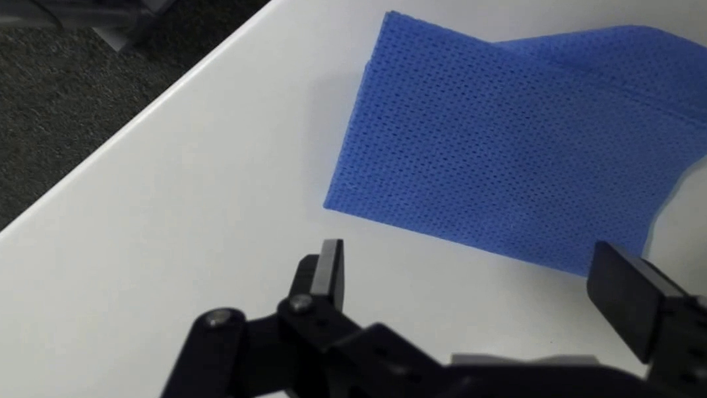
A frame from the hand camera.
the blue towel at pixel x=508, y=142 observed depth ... 25.5 cm
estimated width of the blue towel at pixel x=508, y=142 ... 12.5 cm
